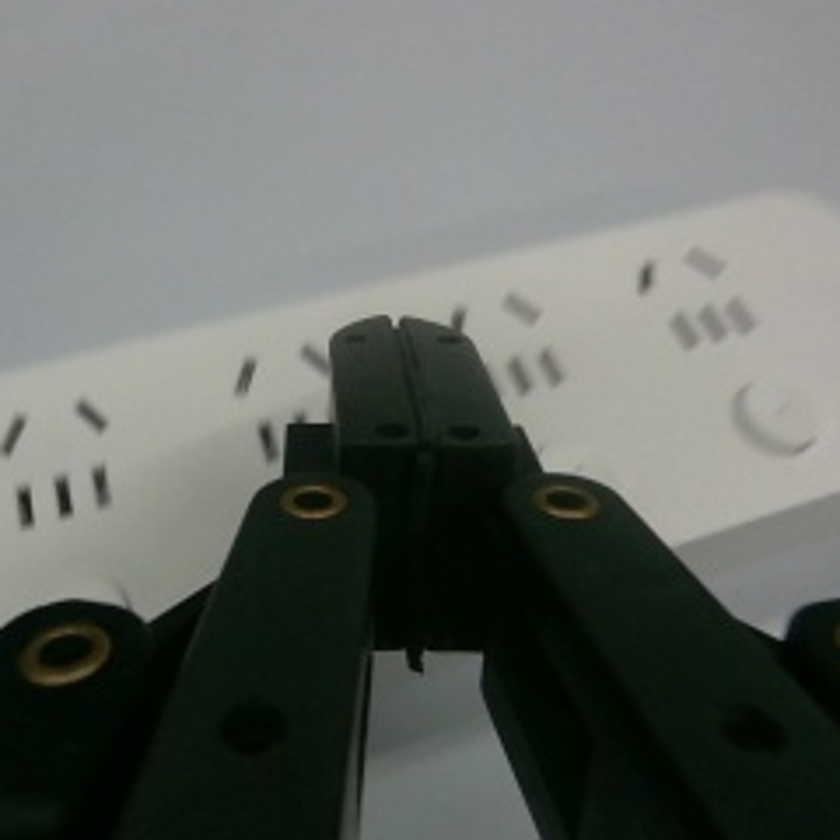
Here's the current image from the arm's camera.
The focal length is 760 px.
Q: Which way does the power strip need to move, left or right, to be horizontally centred in the photo?
A: right B: left
A: B: left
Q: Looking at this image, is the round white button narrow enough for a gripper whose fingers open to 0.03 metres?
A: No B: Yes
A: B: Yes
Q: camera frame: the location of the power strip at (733, 372) relative to the round white button at (771, 407), as left/right, up/down, forward/back distances?
A: left: 0.004 metres; up: 0.007 metres; forward: 0.006 metres
